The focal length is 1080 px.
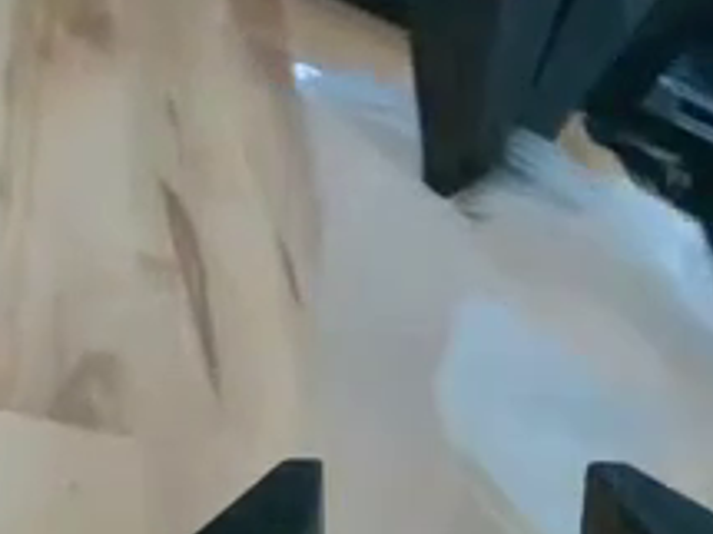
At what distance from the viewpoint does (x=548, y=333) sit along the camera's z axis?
457 mm

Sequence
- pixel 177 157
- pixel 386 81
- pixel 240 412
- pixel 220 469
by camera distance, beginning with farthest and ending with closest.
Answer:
pixel 386 81
pixel 177 157
pixel 240 412
pixel 220 469

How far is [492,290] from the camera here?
1.502 ft

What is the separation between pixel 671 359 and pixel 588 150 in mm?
189

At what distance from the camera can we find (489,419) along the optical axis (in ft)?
1.257

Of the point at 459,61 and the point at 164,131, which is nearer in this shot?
the point at 459,61

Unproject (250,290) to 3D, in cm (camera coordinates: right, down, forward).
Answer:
(-3.6, 0.8, 36.7)

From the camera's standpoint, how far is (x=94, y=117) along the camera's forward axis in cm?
39.4

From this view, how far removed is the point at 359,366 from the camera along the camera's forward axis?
0.367 m

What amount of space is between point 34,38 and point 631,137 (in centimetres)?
40.1

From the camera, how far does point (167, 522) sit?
0.273 meters

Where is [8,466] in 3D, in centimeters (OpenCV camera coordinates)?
(-8.5, 4.9, 26.0)

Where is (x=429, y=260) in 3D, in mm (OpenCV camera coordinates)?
(30, -2, 449)

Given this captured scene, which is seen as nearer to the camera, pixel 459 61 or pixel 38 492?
pixel 459 61

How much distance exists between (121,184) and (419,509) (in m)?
0.150

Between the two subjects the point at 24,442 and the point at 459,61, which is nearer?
the point at 459,61

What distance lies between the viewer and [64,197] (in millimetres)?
351

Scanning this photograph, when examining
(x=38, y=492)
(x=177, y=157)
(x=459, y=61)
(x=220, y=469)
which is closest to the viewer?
(x=459, y=61)

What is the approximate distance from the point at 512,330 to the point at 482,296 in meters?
0.019

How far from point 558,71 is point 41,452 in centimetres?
17.0

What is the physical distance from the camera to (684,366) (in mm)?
501

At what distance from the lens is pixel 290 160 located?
44.6cm

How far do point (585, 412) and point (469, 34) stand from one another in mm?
286
